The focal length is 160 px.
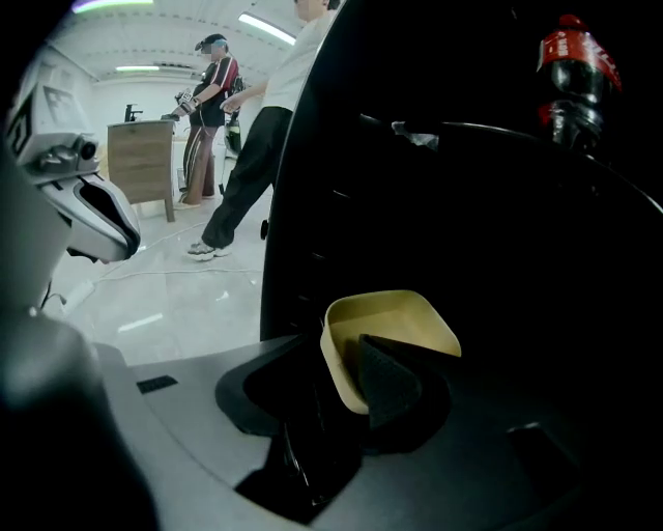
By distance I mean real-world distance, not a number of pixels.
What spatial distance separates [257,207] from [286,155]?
1757 mm

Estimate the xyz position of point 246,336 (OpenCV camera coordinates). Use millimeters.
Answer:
(-344, 293, 546)

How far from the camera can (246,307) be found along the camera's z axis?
64.8 centimetres

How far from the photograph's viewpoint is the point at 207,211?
119.2cm

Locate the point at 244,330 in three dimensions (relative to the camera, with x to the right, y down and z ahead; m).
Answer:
(-0.357, 0.275, 0.564)

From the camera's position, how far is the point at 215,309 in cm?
58.0

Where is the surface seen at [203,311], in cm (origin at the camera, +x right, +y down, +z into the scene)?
(-55.4, 20.9, 54.8)

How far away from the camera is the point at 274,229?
13.4cm

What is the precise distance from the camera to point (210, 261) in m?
0.776

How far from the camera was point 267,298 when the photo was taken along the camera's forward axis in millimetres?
176

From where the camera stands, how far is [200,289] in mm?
618

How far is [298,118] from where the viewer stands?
3.48 inches

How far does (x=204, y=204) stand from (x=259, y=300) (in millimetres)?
1323

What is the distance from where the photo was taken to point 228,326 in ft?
1.801
